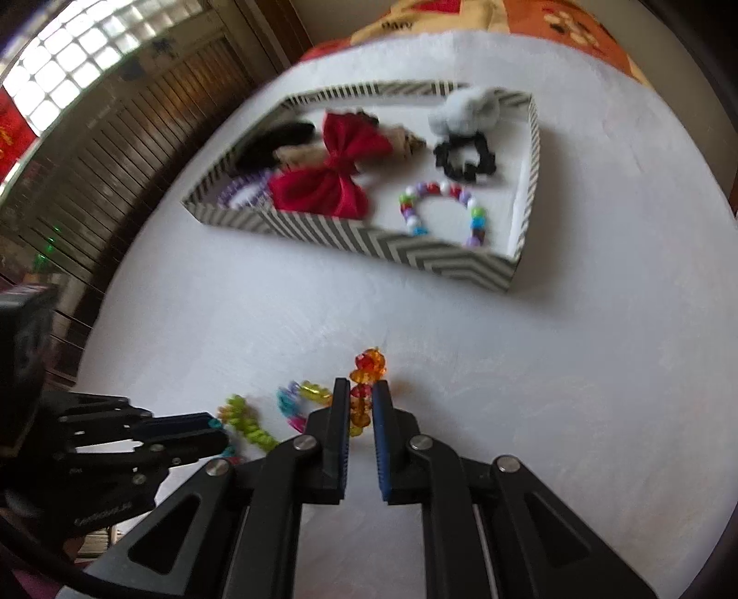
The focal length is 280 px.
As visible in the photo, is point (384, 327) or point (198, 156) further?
point (198, 156)

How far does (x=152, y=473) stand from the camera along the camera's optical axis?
0.321 feet

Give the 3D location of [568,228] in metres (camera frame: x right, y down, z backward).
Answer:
(0.152, -0.062, -0.154)

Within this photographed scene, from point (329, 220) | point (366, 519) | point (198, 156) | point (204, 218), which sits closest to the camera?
point (366, 519)

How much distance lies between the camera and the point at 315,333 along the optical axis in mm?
180

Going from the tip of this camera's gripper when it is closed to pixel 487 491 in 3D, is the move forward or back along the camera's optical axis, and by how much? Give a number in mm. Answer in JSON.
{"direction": "back", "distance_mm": 72}

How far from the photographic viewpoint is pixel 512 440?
0.120m

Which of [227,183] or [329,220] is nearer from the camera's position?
[329,220]

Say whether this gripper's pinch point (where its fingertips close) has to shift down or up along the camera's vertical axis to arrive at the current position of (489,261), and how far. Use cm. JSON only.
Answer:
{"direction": "up", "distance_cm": 6.3}

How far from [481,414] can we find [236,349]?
6.62 inches

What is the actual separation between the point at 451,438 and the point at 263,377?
12.4 centimetres

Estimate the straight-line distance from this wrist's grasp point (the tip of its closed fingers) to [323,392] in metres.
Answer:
0.030

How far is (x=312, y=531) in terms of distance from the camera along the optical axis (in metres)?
0.129

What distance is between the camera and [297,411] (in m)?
0.159

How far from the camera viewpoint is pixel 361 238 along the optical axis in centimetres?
16.9

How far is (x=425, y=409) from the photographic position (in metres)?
0.142

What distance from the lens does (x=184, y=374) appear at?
0.202m

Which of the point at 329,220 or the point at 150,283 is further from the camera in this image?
the point at 150,283

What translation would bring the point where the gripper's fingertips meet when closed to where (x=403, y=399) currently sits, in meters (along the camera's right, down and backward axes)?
(0.025, 0.009, -0.018)

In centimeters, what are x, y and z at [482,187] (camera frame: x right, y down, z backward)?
(9.7, -9.9, -18.7)

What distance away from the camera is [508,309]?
148 millimetres

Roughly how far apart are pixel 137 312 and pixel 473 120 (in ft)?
1.333

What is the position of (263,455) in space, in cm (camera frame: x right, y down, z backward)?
(-5.8, 8.8, -15.5)

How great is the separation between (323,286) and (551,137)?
26.9cm

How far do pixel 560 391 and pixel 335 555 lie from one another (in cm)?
15.7

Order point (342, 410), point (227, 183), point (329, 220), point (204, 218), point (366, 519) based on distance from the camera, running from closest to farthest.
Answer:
point (342, 410), point (366, 519), point (329, 220), point (204, 218), point (227, 183)

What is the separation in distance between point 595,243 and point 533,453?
149mm
